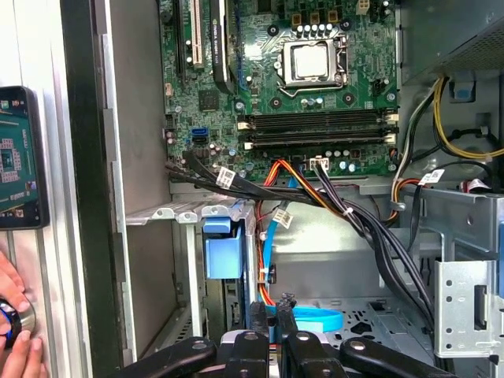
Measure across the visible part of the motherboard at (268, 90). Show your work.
Real size ~ 24.2 cm
Endpoints: (164, 90), (396, 90)
Size in pixels = 396 - 164 = 232 px
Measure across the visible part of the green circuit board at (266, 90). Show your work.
Real size ~ 24.2 cm
Endpoints: (164, 90), (396, 90)
Size in pixels = 396 - 164 = 232 px
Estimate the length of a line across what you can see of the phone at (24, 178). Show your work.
Real size ~ 16.4 cm
Endpoints: (24, 87), (24, 228)
Size in pixels = 228 - 87 = 141 px
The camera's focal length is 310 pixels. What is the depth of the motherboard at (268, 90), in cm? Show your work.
Distance from the camera = focal length * real size / size in pixels = 310 * 24.2 / 232 = 32.3 cm
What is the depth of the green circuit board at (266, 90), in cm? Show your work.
Distance from the camera = focal length * real size / size in pixels = 310 * 24.2 / 232 = 32.3 cm
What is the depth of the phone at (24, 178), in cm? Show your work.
Distance from the camera = focal length * real size / size in pixels = 310 * 16.4 / 141 = 36.1 cm
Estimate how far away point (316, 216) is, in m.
0.352
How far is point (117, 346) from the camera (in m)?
0.193
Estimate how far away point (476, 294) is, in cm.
18.6
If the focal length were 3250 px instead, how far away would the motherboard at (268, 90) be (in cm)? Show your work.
Distance from the camera = focal length * real size / size in pixels = 3250 * 24.2 / 232 = 339.0 cm
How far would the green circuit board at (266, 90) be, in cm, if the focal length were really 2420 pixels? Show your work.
Distance from the camera = focal length * real size / size in pixels = 2420 * 24.2 / 232 = 252.4 cm
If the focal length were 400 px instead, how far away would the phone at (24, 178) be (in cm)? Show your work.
Distance from the camera = focal length * real size / size in pixels = 400 * 16.4 / 141 = 46.5 cm
